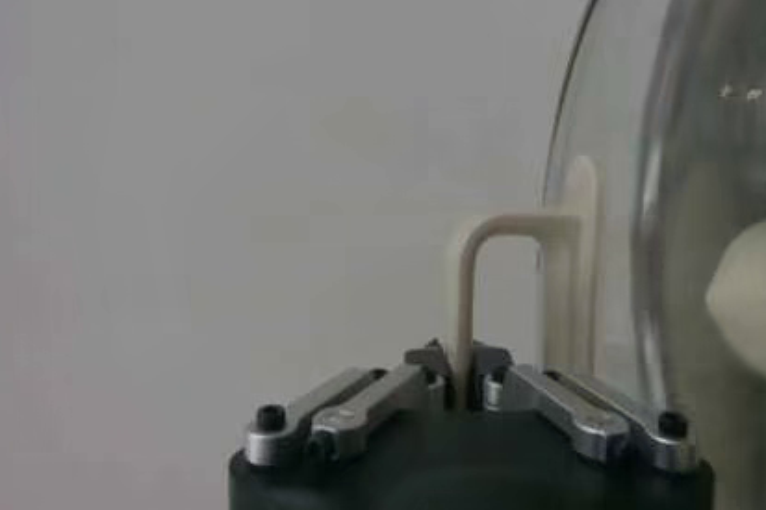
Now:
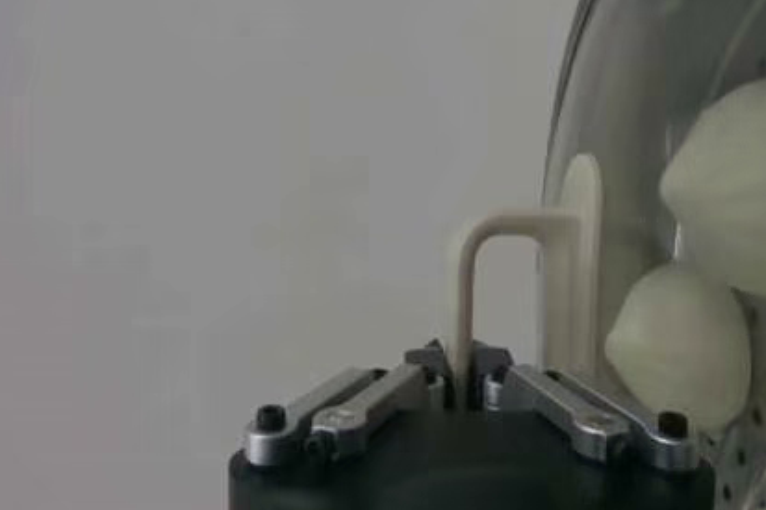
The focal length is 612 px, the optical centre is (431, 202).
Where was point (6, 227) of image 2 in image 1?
[103, 198]
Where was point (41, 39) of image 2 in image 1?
[139, 22]
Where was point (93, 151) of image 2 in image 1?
[184, 127]
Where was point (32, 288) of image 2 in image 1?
[126, 256]
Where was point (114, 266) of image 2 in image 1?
[201, 237]
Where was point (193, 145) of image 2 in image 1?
[277, 123]
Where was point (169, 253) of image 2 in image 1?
[253, 226]
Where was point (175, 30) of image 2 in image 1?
[262, 13]
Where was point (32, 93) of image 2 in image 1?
[129, 73]
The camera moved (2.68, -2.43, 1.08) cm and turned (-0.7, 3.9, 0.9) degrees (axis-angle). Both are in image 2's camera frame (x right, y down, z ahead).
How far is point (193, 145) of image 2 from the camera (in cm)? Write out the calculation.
Same point in image 1: (277, 123)
Lens distortion: small
Corrected for the turn = (277, 123) rotated by (0.7, -3.9, -0.9) degrees = (230, 117)
Parallax in x = 230 - 193 = 37 px
Pixels from centre = 230 - 431 = -201 px
Depth = (focal length * move right - pixels from centre * move ahead) / parallax = (612 * 2.68 - (-201) * 1.08) / 37 = (1640.16 - (-217.08)) / 37 = 1857.24 / 37 = 50.2 cm
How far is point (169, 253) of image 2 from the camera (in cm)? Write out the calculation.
Same point in image 1: (253, 226)
Lens distortion: small
Corrected for the turn = (253, 226) rotated by (0.7, -3.9, -0.9) degrees = (207, 222)
Parallax in x = 207 - 169 = 38 px
Pixels from centre = 207 - 431 = -224 px
Depth = (focal length * move right - pixels from centre * move ahead) / parallax = (612 * 2.68 - (-224) * 1.08) / 38 = (1640.16 - (-241.92)) / 38 = 1882.08 / 38 = 49.5 cm
